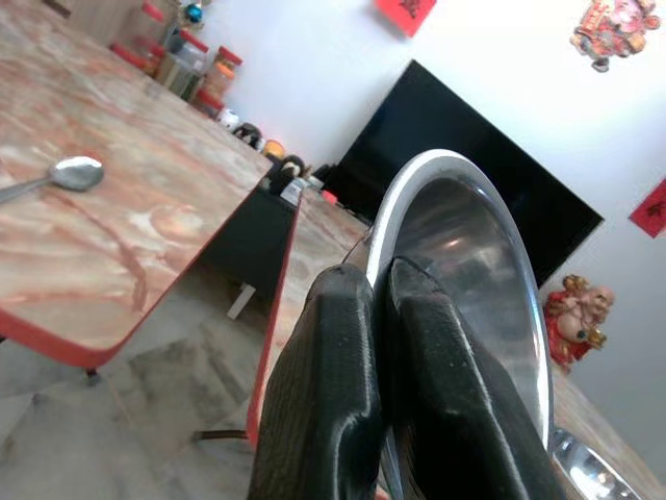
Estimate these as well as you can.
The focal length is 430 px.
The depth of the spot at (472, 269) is 188 mm.
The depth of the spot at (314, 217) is 856 mm.
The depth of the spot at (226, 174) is 723 mm.
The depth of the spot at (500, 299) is 192 mm.
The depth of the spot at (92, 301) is 282 mm.
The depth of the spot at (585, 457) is 539 mm.
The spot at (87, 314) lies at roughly 270 mm from the camera.
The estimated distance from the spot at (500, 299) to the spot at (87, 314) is 247 mm.
